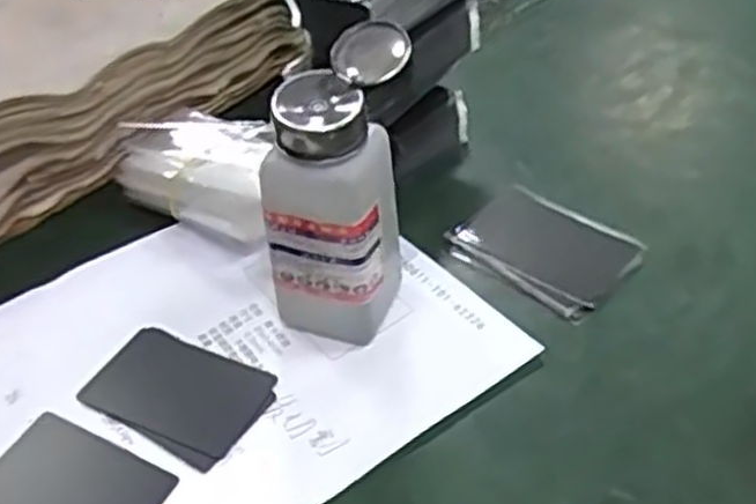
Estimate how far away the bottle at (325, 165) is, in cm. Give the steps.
Endpoints: (356, 26), (343, 343)
Real size ≈ 15.1 cm
Size in the image = √((356 - 343)² + (343 - 26)²) = 317 px
Focal length ≈ 870 px
Distance from the camera = focal length · real size / size in the image = 870 · 15.1 / 317 = 41.4 cm
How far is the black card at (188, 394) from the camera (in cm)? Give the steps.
Endpoints: (107, 362), (254, 421)
Real size ≈ 7.9 cm
Size in the image = √((254 - 107)² + (421 - 362)²) = 158 px
Distance from the camera = focal length · real size / size in the image = 870 · 7.9 / 158 = 43.5 cm
